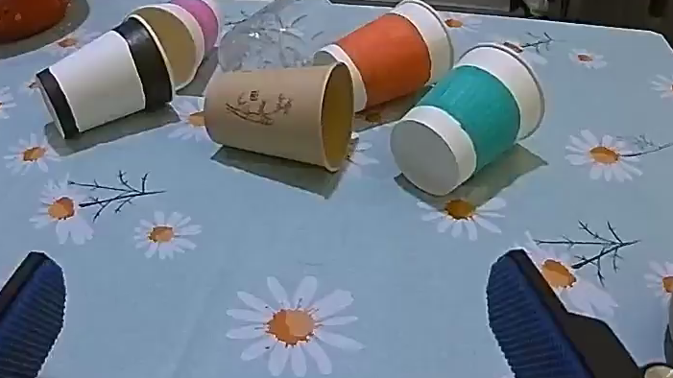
how far the teal-sleeved cup @ (489,102) from the brown paper cup @ (297,114)
In centimetres, please. Answer in a sentence.

The distance from the teal-sleeved cup @ (489,102) to the brown paper cup @ (297,114) is 11.9 centimetres.

Check whether the width of the brown paper cup @ (297,114) is under 3 centimetres. (Y/N)

N

The brown paper cup @ (297,114) — how long is it, in centimetres? Answer in a sentence.

The overall length of the brown paper cup @ (297,114) works out to 9.9 centimetres.

